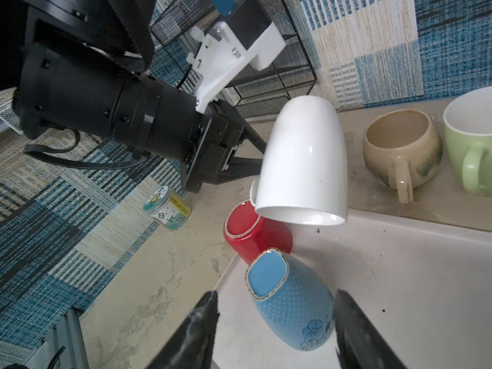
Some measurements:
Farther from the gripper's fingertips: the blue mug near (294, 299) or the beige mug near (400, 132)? the beige mug
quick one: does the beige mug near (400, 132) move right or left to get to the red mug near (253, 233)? left
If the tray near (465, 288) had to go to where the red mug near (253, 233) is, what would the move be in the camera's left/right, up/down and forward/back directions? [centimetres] left: 23.1 cm, up: 3.2 cm, forward: 9.4 cm
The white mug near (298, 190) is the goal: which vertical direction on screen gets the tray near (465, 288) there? up
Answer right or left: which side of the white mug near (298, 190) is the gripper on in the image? left
